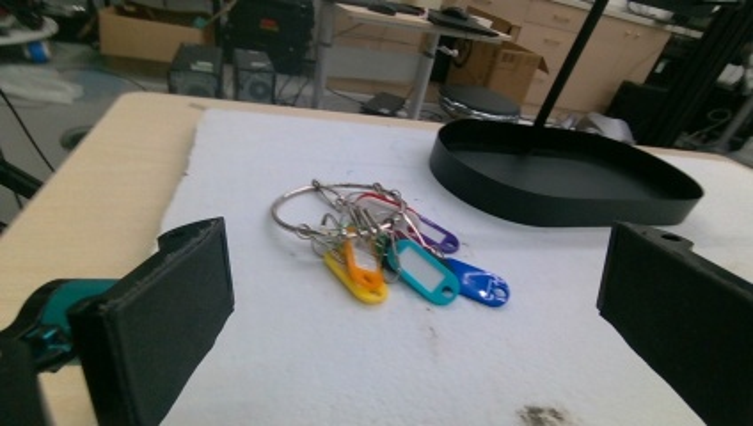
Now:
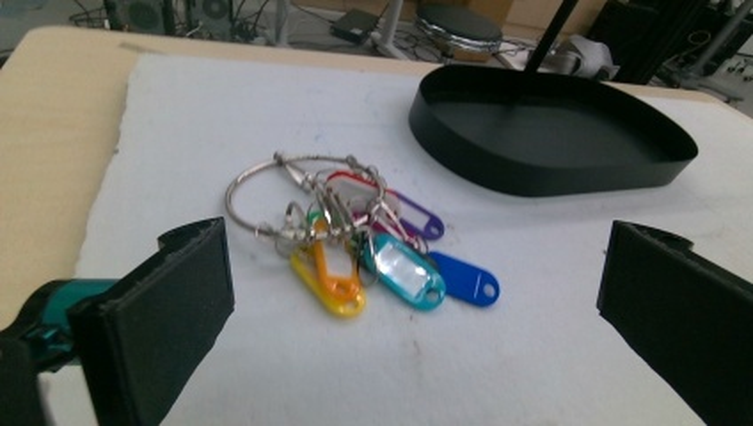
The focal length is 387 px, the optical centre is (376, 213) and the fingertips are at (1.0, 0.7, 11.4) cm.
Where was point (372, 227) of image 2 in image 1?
[395, 233]
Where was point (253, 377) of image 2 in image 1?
[289, 341]
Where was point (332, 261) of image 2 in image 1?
[360, 259]
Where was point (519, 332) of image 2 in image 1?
[528, 329]
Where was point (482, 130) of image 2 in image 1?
[495, 171]
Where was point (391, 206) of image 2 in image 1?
[412, 220]
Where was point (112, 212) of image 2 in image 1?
[181, 215]
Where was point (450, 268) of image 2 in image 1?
[463, 272]
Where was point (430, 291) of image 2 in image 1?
[445, 289]
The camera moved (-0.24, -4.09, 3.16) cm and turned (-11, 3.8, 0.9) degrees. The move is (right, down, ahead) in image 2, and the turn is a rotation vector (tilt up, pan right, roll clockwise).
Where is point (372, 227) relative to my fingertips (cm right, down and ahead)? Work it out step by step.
Same point in image 1: (395, 233)
Lens distortion: small
Corrected for the turn = (395, 233) rotated by (11, -3.8, -0.9) degrees = (369, 158)
Shift in y = 158 - 227 = -69 px
Pixels from centre = 158 - 213 = -55 px
Depth = (focal length × move down - pixels from centre × move ahead) / shift = (387 × (-4.09) - (-55) × 3.16) / (-69) = (-1582.83 - (-173.8)) / (-69) = -1409.03 / (-69) = 20.4 cm
Right of the camera = (x - centre x) × depth / focal length = (372 - 376) × 20.4 / 387 = -0.2 cm
Down from the camera = (y - centre y) × depth / focal length = (227 - 213) × 20.4 / 387 = 0.7 cm
From the fingertips = (right, down, depth) - fingertips = (-0.2, 0.7, 20.4) - (1.0, 0.7, 11.4) = (-1.2, 0.0, 9.0) cm
Between the fingers? no
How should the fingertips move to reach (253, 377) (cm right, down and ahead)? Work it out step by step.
Same point in image 1: (289, 341)
Lens distortion: small
Corrected for the turn = (289, 341) rotated by (11, -3.8, -0.9) degrees = (267, 265)
Shift in y = 265 - 377 = -112 px
Pixels from centre = 265 - 213 = 52 px
Depth = (focal length × move down - pixels from centre × move ahead) / shift = (387 × (-4.09) - 52 × 3.16) / (-112) = (-1582.83 - 164.32) / (-112) = -1747.15 / (-112) = 15.6 cm
Right of the camera = (x - centre x) × depth / focal length = (253 - 376) × 15.6 / 387 = -5.0 cm
Down from the camera = (y - centre y) × depth / focal length = (377 - 213) × 15.6 / 387 = 6.6 cm
From the fingertips = (right, down, depth) - fingertips = (-5.0, 6.6, 15.6) - (1.0, 0.7, 11.4) = (-6.0, 5.9, 4.2) cm
Between the fingers? no
